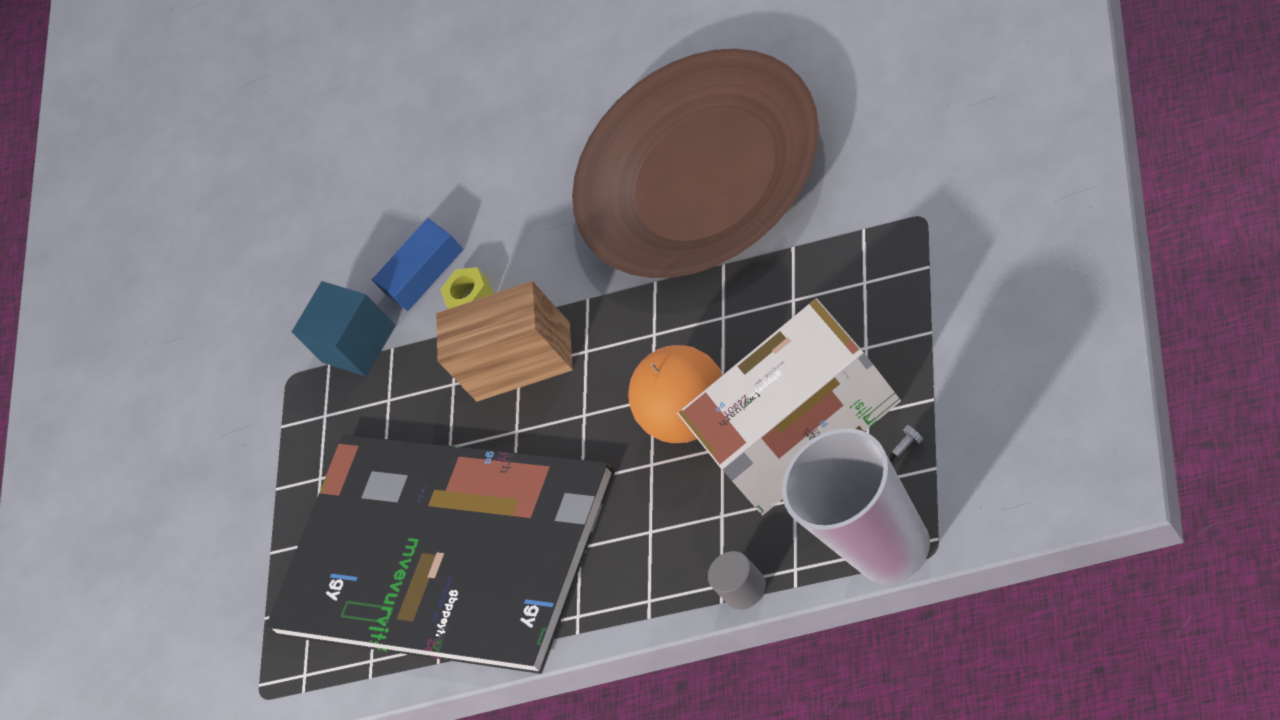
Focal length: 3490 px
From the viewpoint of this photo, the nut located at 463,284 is 8.4 ft away.
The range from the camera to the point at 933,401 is 7.6 ft.
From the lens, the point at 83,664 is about 8.3 ft away.
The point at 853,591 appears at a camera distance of 7.4 ft.
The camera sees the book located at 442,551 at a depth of 7.9 ft.
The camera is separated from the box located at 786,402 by 7.5 ft.
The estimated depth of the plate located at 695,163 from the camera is 8.2 ft.
